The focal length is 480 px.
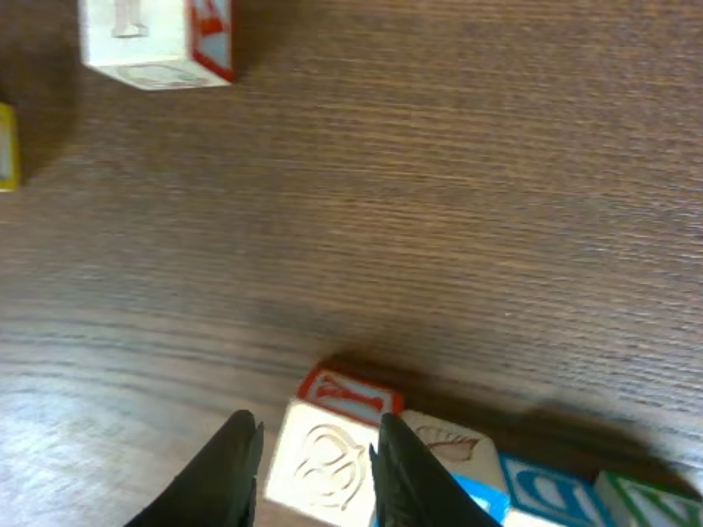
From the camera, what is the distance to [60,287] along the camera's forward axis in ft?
0.54

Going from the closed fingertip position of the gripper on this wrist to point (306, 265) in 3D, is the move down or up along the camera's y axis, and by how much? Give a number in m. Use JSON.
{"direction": "up", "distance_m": 0.034}

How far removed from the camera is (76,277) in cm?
16.2

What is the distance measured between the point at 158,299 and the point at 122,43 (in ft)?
0.27

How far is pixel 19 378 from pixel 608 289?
20.4 cm

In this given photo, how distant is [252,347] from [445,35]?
0.369ft

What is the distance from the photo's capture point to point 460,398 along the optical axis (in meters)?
0.15

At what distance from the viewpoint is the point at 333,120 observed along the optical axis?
0.477 ft

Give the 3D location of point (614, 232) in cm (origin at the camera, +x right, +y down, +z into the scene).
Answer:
(7.3, -0.9, 13.8)

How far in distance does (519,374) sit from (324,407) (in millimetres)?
60

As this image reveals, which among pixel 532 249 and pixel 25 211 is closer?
pixel 532 249

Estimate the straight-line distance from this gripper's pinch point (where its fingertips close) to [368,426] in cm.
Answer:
3.4

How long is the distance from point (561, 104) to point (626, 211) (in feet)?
0.11

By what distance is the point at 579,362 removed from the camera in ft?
0.47

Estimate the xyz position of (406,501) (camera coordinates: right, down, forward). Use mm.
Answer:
(8, 34, 69)

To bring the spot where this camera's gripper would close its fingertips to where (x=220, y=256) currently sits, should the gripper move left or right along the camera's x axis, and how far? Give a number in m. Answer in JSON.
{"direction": "left", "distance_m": 0.036}

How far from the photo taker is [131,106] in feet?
0.50

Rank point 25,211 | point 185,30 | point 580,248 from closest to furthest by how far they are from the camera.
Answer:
point 185,30
point 580,248
point 25,211

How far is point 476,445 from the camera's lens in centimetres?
14.1

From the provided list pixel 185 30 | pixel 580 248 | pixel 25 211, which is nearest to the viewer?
pixel 185 30

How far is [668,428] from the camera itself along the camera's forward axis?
5.58 inches

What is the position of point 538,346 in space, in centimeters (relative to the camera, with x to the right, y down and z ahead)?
(5.5, 2.4, 14.4)

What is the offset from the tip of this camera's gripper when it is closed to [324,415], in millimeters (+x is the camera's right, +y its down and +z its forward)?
(0, 6, 32)

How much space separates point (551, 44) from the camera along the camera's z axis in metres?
0.14

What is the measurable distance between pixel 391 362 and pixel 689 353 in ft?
0.27

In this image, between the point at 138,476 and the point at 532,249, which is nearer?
the point at 532,249
